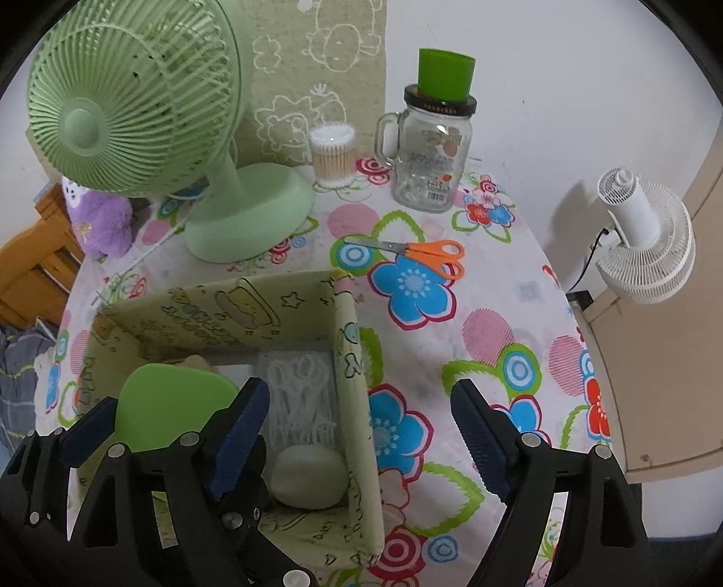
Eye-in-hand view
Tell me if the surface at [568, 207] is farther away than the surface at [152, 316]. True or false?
true
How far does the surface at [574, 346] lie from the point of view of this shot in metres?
It's about 0.223 m away.
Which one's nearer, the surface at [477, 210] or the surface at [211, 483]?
The surface at [211, 483], by the look of it.
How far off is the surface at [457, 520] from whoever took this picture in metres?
The depth is 0.158 m.
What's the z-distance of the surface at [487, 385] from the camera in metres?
Estimated at 0.210 m.
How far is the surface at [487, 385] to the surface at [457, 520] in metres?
Looks like 0.116 m.
